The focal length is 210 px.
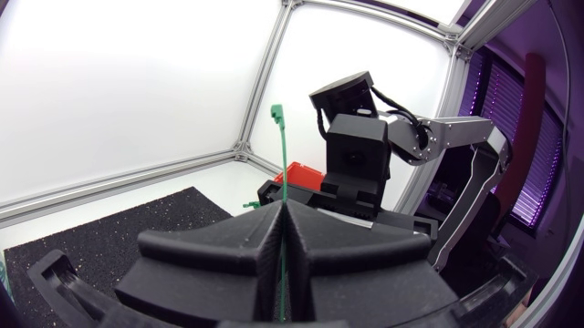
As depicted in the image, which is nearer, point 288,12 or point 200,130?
point 200,130

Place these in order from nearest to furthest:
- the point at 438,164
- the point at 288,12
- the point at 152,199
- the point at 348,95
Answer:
the point at 348,95, the point at 152,199, the point at 438,164, the point at 288,12

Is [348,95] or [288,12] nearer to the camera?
[348,95]

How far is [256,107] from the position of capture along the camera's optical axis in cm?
87.0

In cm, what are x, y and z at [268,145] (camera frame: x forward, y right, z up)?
(89.1, -6.3, 1.4)

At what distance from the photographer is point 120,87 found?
0.364 m

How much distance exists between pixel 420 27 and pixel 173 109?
0.886 meters

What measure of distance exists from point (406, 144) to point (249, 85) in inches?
28.54

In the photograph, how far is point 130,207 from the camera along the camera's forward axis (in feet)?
1.276

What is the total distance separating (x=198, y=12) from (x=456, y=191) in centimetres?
207.6

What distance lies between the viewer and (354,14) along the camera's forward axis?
657 millimetres

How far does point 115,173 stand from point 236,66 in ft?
1.804

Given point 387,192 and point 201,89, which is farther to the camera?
point 387,192

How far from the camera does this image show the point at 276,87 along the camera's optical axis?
0.839 meters

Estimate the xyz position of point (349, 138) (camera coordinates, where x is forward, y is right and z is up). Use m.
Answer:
(0.137, 0.045, 0.007)

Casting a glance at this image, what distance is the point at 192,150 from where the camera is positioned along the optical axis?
2.269 feet

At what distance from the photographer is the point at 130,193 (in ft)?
1.413

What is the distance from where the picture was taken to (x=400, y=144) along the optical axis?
204 millimetres

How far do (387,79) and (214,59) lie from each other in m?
0.602

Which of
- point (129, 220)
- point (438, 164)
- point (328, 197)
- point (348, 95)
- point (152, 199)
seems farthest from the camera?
point (438, 164)

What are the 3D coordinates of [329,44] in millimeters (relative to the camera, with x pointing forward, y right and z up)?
(721, 181, 408)

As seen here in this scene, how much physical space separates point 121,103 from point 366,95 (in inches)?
20.40

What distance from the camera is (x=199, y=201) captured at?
0.512 metres
